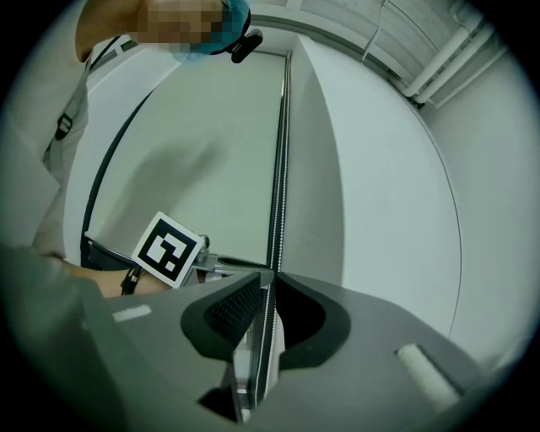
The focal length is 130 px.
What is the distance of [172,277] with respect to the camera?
0.099m

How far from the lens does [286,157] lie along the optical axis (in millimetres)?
382

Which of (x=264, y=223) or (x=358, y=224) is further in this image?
(x=264, y=223)

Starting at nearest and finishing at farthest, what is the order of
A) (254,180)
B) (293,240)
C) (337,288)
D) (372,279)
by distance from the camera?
(337,288) → (372,279) → (293,240) → (254,180)

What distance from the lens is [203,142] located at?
0.353 m

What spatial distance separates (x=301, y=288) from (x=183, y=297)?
0.238 ft

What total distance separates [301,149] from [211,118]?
1.212 ft

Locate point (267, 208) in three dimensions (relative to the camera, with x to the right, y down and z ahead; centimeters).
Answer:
(-1.2, -1.5, 34.3)

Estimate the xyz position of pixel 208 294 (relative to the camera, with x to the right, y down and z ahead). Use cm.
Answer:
(-3.7, 4.7, 6.4)

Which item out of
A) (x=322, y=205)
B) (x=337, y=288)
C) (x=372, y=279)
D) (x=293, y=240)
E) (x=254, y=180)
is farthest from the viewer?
(x=254, y=180)

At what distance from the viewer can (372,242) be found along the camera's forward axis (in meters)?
0.099

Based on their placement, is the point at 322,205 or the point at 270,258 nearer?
the point at 322,205

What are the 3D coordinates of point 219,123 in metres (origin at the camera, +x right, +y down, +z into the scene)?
(-0.182, -0.321, 0.377)

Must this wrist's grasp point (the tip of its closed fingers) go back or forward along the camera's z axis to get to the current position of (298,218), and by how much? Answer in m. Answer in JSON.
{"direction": "forward", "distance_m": 0.145}

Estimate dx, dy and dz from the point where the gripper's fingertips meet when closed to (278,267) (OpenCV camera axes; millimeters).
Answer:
(24, 80, 197)

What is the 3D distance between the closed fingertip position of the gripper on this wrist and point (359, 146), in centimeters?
17.7

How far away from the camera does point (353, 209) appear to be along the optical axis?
0.109 m

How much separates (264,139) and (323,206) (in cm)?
34.7

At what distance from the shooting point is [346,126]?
0.440ft

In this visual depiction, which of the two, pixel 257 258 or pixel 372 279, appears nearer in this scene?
pixel 372 279

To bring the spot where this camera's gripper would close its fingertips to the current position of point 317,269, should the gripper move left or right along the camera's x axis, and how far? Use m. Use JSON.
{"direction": "right", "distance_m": 0.066}

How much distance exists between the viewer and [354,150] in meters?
0.124

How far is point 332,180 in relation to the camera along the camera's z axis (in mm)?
140

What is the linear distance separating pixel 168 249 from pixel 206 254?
54 millimetres

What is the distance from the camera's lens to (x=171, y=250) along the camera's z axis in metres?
0.107

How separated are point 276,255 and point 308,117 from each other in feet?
1.080

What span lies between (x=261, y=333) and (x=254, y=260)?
199mm
